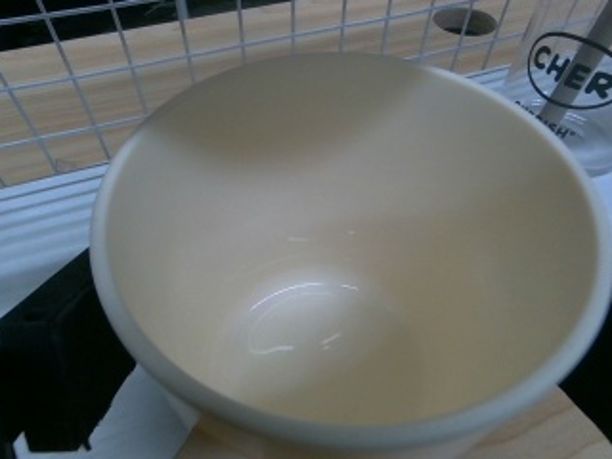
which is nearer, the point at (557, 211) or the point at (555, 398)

It's the point at (557, 211).

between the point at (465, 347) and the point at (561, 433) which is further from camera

The more distant is the point at (561, 433).

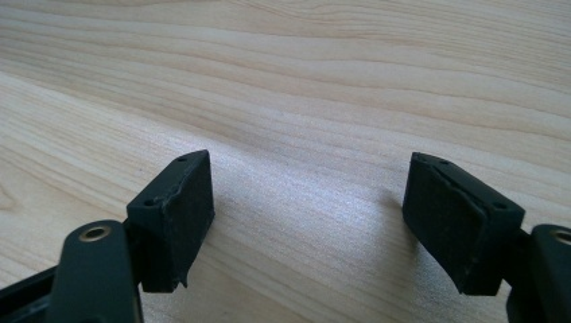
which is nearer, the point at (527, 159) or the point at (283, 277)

It's the point at (283, 277).

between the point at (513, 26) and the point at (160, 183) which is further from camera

The more distant is the point at (513, 26).

